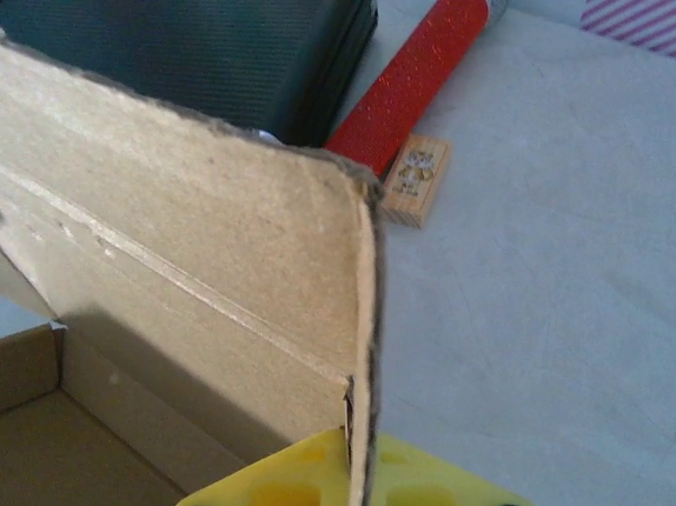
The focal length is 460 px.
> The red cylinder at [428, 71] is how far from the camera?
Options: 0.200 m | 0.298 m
0.298 m
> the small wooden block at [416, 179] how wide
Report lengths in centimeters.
3.1 cm.
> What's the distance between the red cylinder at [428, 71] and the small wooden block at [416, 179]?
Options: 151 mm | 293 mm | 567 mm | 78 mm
78 mm
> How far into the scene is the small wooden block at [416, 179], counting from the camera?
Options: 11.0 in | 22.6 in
11.0 in
